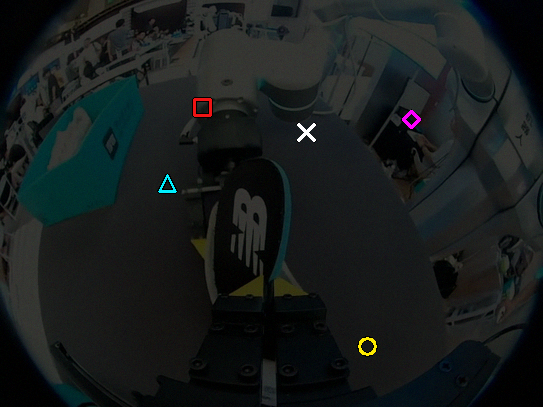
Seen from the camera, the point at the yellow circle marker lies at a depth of 19.7 centimeters.
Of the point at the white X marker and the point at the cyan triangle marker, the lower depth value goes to the point at the cyan triangle marker.
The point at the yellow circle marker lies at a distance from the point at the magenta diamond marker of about 227.5 centimeters.
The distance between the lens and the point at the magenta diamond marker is 139.1 centimeters.
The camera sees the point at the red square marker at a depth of 19.5 centimeters.
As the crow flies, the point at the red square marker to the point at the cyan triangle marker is 16.9 centimeters.
